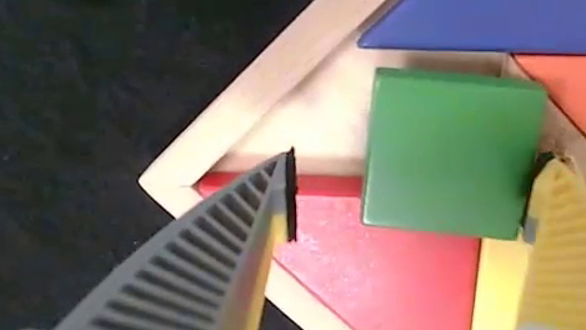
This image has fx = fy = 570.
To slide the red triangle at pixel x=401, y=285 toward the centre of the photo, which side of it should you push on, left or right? Right.
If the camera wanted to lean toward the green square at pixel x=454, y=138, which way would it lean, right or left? Right.
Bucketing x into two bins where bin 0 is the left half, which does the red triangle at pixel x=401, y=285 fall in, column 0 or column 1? Column 1.
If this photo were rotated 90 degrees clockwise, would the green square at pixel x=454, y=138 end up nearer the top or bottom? Bottom.
